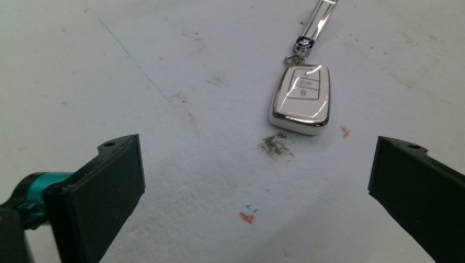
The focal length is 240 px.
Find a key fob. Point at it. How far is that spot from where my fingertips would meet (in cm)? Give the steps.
Where the fingertips would meet: pixel (252, 147), depth ~ 11.4 cm
Key fob: pixel (299, 109), depth ~ 16.6 cm
Forward = object depth - fingertip depth = 16.6 - 11.4 = 5.2 cm
Right of the fingertips ~ 3.7 cm
Down from the fingertips ~ -2.3 cm
Distance = sqrt(forward**2 + right**2 + down**2) = sqrt(5.2**2 + 3.7**2 + (-2.3)**2) = 6.8 cm
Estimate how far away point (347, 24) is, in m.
0.26
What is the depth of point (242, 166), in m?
0.16
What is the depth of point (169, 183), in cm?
14.6
